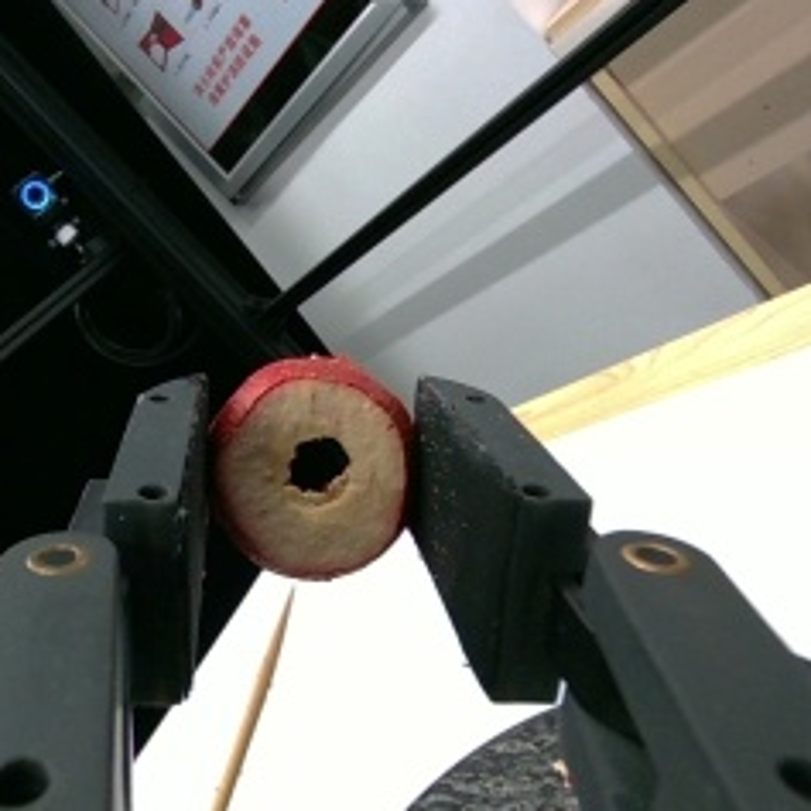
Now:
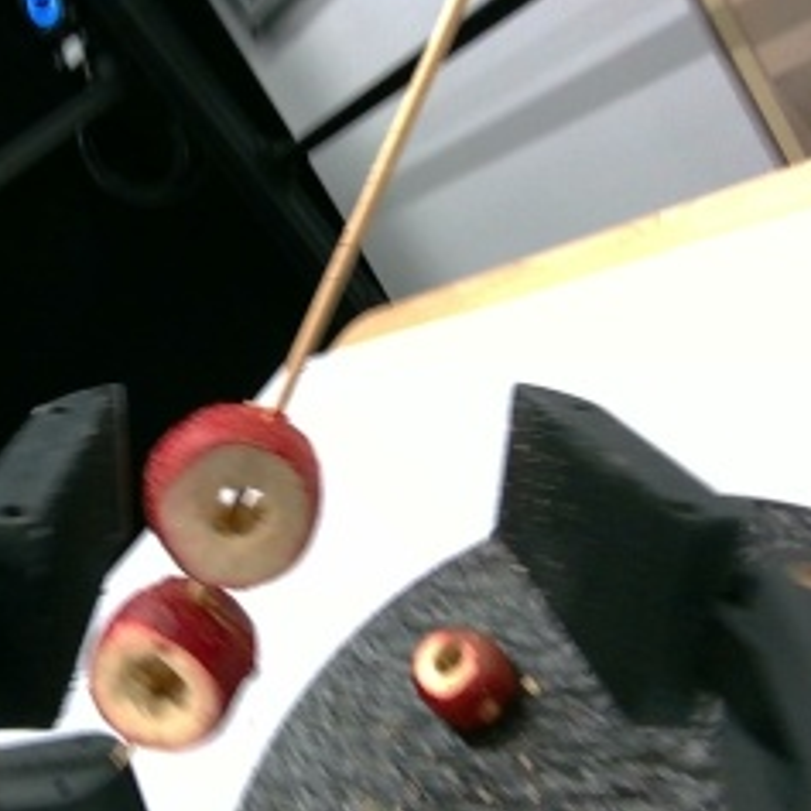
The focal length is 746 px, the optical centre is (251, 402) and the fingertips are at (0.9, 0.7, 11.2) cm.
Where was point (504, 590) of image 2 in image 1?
[524, 798]
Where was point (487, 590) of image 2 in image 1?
[508, 797]
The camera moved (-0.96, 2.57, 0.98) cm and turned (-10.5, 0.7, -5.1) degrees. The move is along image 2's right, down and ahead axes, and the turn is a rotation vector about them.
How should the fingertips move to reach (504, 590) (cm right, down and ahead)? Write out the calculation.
In image 1: (524, 798)
Lens distortion: small
Without the rotation = (524, 798) rotated by (10.5, -0.7, 5.1) degrees = (466, 655)
Parallax in y = 655 − 590 = 65 px
Pixels from centre = 655 − 402 = 253 px
Depth = (focal length × move down − pixels from centre × move ahead) / parallax = (746 × 2.57 − 253 × 0.98) / 65 = (1917.22 − 247.94) / 65 = 1669.28 / 65 = 25.7 cm
Right of the camera = (x − centre x) × depth / focal length = (504 − 251) × 25.7 / 746 = 8.7 cm
Down from the camera = (y − centre y) × depth / focal length = (590 − 402) × 25.7 / 746 = 6.5 cm
Offset = (right, down, depth) − fingertips = (8.7, 6.5, 25.7) − (0.9, 0.7, 11.2) = (7.8, 5.8, 14.5) cm
Between the fingers? no
